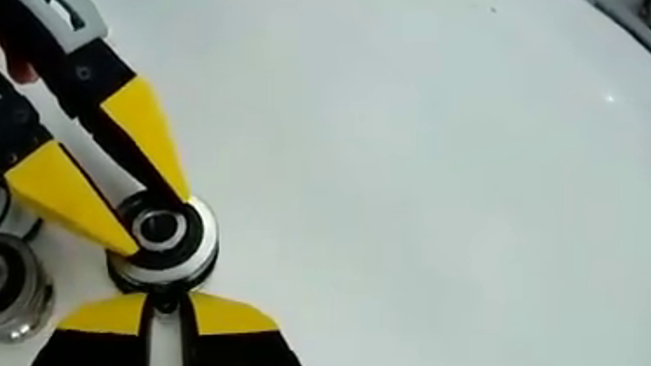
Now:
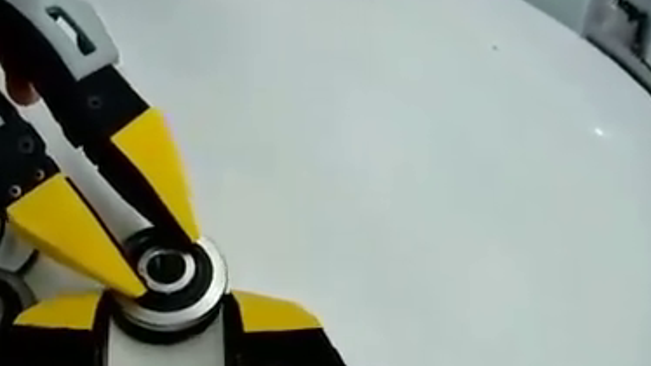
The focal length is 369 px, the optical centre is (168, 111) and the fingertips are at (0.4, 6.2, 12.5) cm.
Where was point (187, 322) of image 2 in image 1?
[179, 279]
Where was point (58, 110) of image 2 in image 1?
[54, 85]
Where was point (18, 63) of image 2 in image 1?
[16, 45]
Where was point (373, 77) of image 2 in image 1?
[368, 43]
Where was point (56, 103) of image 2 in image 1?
[52, 78]
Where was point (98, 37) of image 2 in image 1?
[87, 13]
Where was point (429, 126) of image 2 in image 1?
[424, 90]
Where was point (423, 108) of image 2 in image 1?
[419, 73]
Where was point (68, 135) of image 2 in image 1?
[64, 107]
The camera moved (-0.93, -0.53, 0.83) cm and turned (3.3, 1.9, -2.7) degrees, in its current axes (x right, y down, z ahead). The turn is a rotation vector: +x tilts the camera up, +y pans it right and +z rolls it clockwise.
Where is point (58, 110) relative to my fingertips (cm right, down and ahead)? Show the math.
Match in image 1: (54, 85)
Lens distortion: too large to triangulate
Estimated depth ≈ 13.7 cm
Right of the camera = (x - centre x) × depth / focal length = (58 - 168) × 13.7 / 369 = -4.1 cm
Down from the camera = (y - centre y) × depth / focal length = (110 - 111) × 13.7 / 369 = 0.0 cm
From the fingertips = (right, down, depth) - fingertips = (-4.1, 0.0, 13.7) - (0.4, 6.2, 12.5) = (-4.5, -6.2, 1.2) cm
Is that point where the fingertips would close? no
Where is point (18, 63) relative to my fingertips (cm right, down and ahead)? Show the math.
Match in image 1: (16, 45)
Lens distortion: too large to triangulate
Estimated depth ≈ 14.1 cm
Right of the camera ≈ -6.1 cm
Down from the camera ≈ -2.0 cm
From the fingertips = (right, down, depth) - fingertips = (-6.1, -2.0, 14.1) - (0.4, 6.2, 12.5) = (-6.5, -8.2, 1.6) cm
Is that point where the fingertips would close? no
